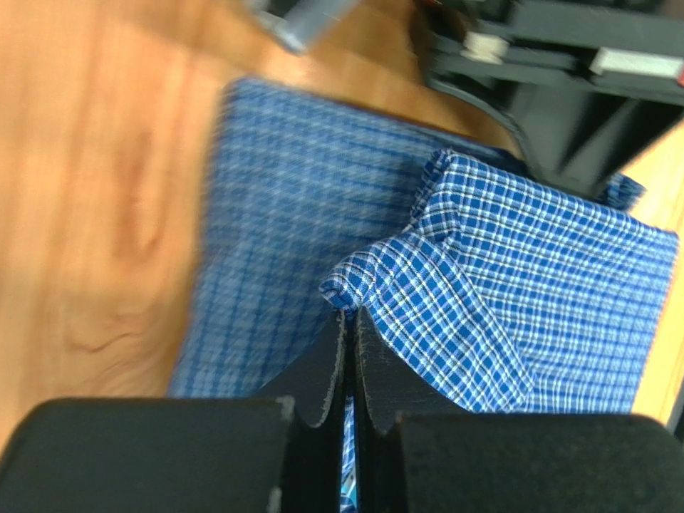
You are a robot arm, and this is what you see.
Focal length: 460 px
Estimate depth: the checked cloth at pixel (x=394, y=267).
173 millimetres.
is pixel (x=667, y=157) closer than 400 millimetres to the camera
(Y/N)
Y.
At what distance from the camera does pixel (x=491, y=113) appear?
166 millimetres.
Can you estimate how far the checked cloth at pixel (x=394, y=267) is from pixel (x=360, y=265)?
14 millimetres.
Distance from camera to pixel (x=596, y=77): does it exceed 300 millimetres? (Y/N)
N.
